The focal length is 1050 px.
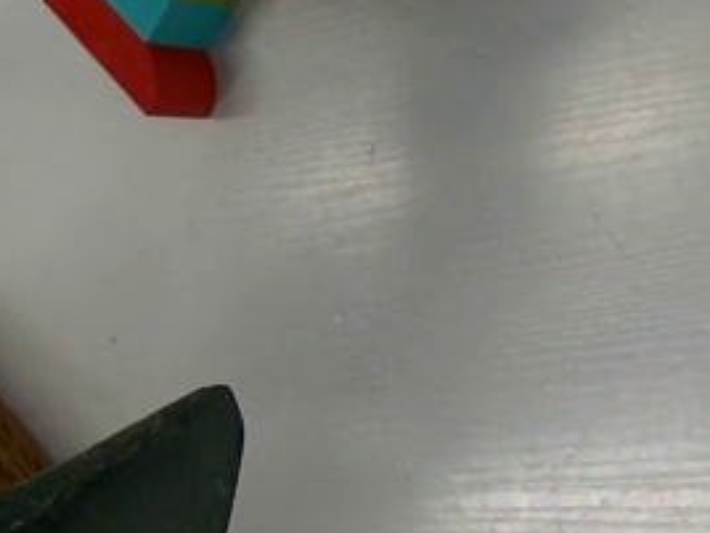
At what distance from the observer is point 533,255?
33.2 cm

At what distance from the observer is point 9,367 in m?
0.469

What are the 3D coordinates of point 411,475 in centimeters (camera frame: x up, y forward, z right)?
(-7.3, 36.5, 2.0)

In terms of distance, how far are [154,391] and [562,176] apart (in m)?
0.192

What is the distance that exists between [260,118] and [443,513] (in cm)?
15.5

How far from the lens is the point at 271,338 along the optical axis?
392 mm

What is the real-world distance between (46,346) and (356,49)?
19.2 centimetres

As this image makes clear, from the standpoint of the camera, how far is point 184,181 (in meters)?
0.406

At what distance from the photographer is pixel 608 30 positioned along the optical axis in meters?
0.311

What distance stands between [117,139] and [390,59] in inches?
4.95

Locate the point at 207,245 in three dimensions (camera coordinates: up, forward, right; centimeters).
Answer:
(0.8, 40.4, -5.4)

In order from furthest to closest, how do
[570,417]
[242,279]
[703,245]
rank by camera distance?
1. [242,279]
2. [570,417]
3. [703,245]

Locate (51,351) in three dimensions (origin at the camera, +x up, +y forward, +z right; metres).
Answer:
(-0.035, 0.454, -0.124)

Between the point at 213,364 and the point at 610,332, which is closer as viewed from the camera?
the point at 610,332

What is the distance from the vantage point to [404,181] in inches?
13.98

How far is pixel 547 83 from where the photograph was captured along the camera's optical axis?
323 mm

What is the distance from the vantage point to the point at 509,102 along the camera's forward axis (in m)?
0.331

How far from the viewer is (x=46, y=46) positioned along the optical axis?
43.8 centimetres

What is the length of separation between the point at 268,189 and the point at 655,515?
17.8 cm

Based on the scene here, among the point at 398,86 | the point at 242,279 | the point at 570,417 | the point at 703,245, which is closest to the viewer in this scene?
the point at 703,245

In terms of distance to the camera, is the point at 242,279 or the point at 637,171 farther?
the point at 242,279

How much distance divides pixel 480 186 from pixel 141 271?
15.1cm
